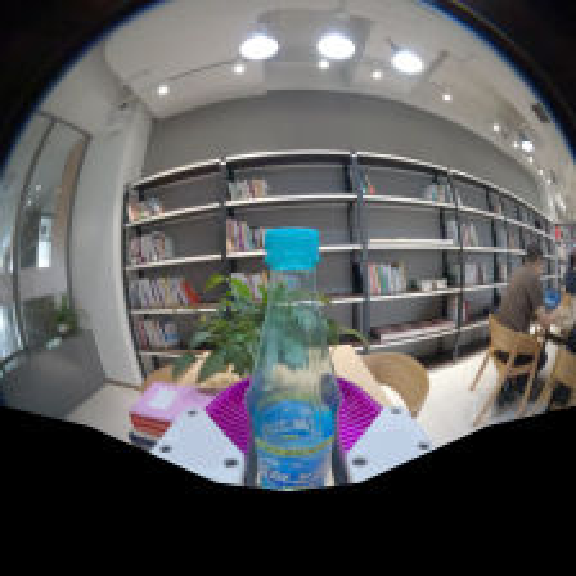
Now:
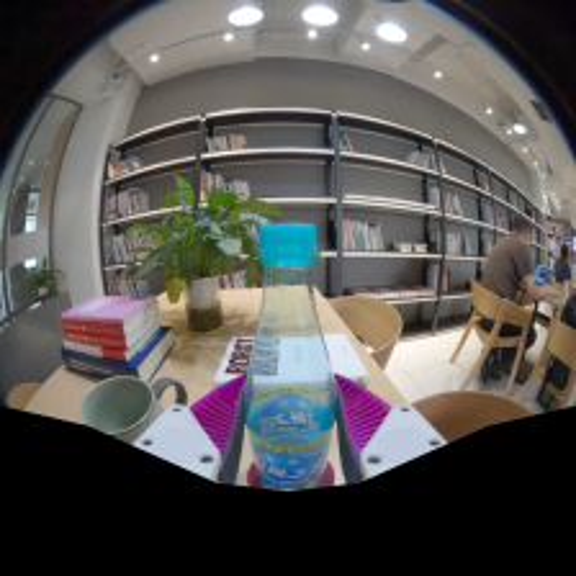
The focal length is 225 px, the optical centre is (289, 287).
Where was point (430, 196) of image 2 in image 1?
[448, 230]
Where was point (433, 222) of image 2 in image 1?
[451, 255]
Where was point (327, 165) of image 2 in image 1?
[350, 208]
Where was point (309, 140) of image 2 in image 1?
[331, 183]
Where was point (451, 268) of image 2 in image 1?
[469, 298]
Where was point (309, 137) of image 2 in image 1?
[330, 179]
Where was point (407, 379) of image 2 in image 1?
[430, 412]
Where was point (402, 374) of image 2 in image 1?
[426, 407]
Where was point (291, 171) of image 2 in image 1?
[315, 215]
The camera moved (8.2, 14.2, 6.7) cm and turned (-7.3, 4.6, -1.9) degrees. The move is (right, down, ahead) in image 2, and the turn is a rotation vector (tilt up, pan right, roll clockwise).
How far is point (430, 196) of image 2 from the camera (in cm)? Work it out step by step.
Same point in image 1: (448, 230)
Lens distortion: too large to triangulate
Depth ≈ 178.7 cm
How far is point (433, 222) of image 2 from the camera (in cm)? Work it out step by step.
Same point in image 1: (451, 255)
Lens distortion: too large to triangulate
Depth ≈ 193.6 cm
